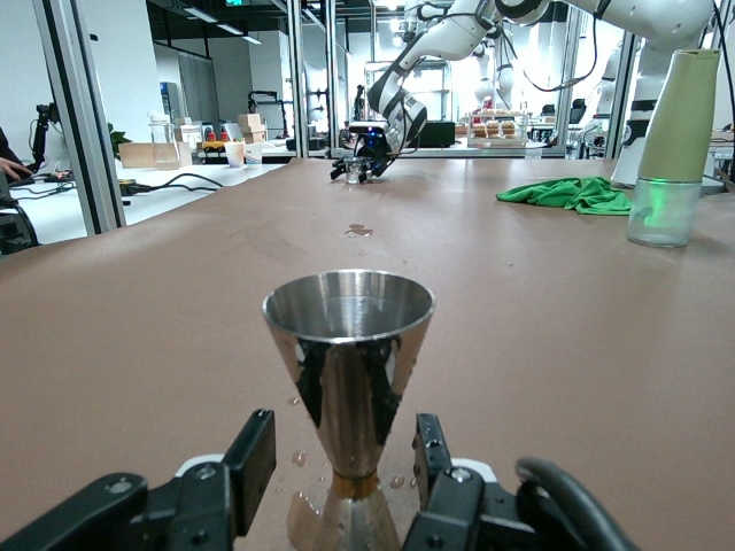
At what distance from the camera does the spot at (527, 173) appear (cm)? 129.1cm
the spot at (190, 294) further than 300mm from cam yep
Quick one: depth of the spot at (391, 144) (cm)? 116.0cm
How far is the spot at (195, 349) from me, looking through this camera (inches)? 13.3in
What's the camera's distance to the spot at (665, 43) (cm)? 89.8cm
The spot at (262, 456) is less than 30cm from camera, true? yep
